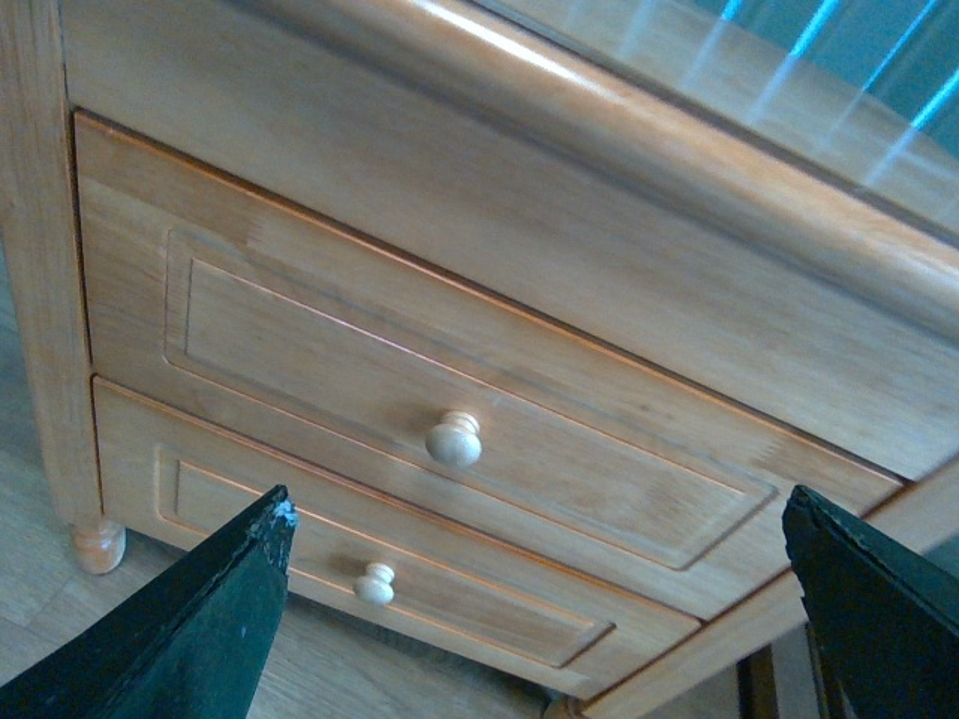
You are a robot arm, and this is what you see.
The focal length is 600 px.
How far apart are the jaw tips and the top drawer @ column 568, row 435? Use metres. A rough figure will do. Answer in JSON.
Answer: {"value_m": 0.18}
